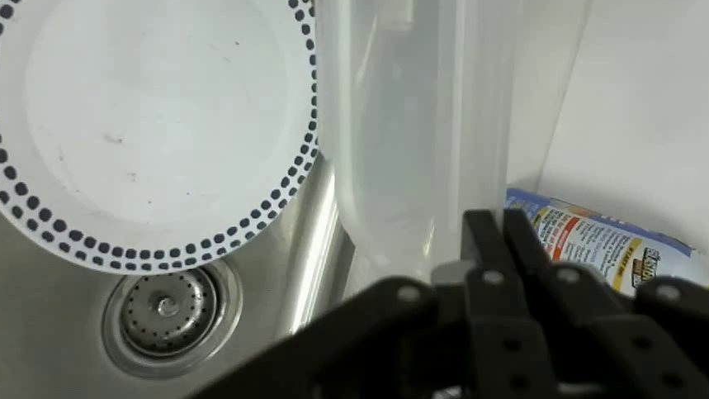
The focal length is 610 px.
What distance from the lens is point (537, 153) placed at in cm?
54.1

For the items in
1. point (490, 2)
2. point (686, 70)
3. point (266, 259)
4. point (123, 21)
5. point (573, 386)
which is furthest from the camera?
point (266, 259)

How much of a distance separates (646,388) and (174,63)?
417 millimetres

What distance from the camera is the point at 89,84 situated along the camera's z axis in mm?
417

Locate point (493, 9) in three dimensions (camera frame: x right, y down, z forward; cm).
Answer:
(3.7, -5.0, 15.7)

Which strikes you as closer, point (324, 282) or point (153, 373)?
point (153, 373)

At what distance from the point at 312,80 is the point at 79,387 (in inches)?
12.04

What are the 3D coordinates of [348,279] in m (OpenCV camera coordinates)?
(-0.005, 0.079, 0.598)

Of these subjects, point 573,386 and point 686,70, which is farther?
point 686,70

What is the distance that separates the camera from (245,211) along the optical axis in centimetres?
51.8

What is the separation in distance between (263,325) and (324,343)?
0.499 metres

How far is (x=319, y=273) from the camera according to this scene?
1.953 ft

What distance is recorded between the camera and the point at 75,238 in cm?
44.1

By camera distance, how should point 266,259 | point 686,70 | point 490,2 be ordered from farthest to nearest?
1. point 266,259
2. point 686,70
3. point 490,2

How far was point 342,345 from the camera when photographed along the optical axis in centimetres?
10.4

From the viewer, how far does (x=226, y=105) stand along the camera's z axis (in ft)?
1.574

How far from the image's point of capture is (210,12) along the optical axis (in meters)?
0.446

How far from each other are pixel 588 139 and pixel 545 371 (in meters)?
0.480

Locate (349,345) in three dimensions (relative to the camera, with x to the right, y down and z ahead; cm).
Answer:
(-0.1, 2.5, 10.4)

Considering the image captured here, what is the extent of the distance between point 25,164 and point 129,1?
5.04 inches

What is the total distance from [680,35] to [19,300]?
0.541m

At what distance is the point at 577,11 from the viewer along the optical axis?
521 mm
